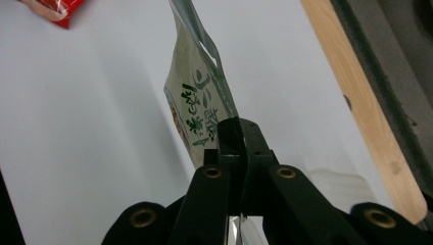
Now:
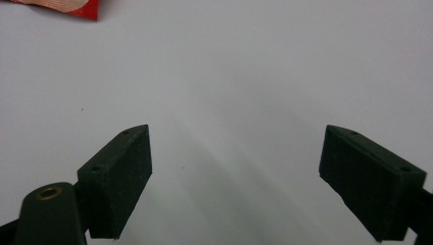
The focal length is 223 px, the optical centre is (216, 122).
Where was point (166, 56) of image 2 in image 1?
[102, 67]
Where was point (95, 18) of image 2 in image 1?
[66, 26]
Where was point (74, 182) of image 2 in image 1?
[35, 123]
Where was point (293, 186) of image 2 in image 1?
[135, 156]
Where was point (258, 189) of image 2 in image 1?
[118, 152]
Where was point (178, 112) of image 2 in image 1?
[95, 103]
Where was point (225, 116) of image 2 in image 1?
[119, 113]
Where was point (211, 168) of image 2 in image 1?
[100, 136]
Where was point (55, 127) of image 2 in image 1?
[31, 94]
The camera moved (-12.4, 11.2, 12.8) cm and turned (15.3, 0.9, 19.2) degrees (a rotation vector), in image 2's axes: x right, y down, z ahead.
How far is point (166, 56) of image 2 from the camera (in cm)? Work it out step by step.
Match in image 1: (102, 67)
Lens distortion: small
With the camera's turn undone = (102, 67) rotated by (-15.3, -0.9, -19.2) degrees = (96, 167)
Disparity in y = 167 - 56 = 111 px
Pixels from centre = 167 - 122 = 45 px
Depth = (focal length * move down - pixels from centre * move ahead) / disparity = (223 * 11.2 - 45 * 12.8) / 111 = (2497.6 - 576) / 111 = 1921.6 / 111 = 17.3 cm
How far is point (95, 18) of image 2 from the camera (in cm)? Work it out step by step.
Match in image 1: (66, 26)
Lens distortion: small
With the camera's turn undone = (66, 26) rotated by (-15.3, -0.9, -19.2) degrees = (55, 141)
Disparity in y = 141 - 18 = 123 px
Pixels from centre = 141 - 122 = 19 px
Depth = (focal length * move down - pixels from centre * move ahead) / disparity = (223 * 11.2 - 19 * 12.8) / 123 = (2497.6 - 243.2) / 123 = 2254.4 / 123 = 18.3 cm
